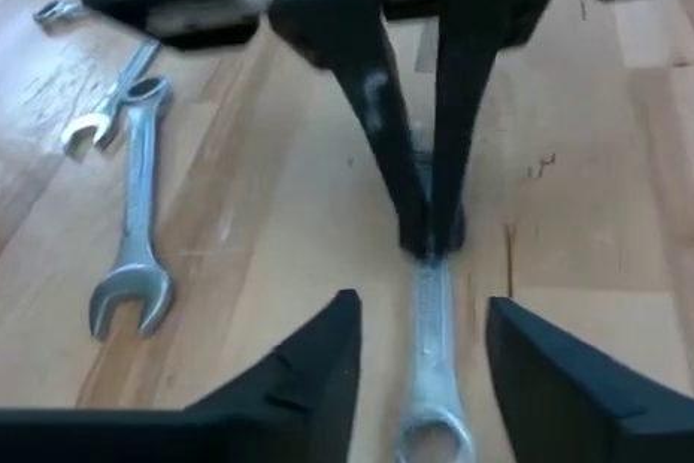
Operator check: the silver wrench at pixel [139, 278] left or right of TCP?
Left
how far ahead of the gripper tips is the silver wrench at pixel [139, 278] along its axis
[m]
0.057 m
